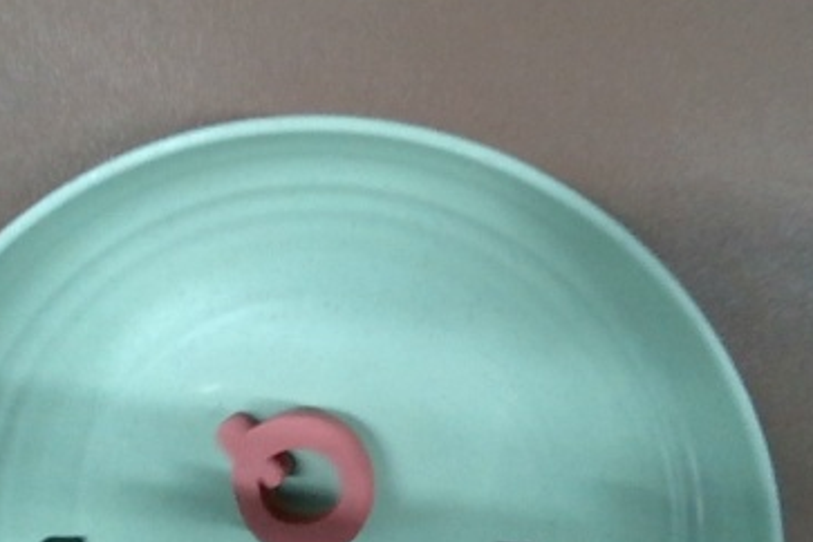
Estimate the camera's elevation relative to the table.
~8.0 inches

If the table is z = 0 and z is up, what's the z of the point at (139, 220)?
~0.6 inches

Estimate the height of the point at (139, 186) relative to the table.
~0.8 inches

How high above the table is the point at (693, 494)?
~0.7 inches

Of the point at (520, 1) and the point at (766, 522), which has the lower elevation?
The point at (520, 1)

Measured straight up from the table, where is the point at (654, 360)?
~0.7 inches

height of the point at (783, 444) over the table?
~0.0 inches

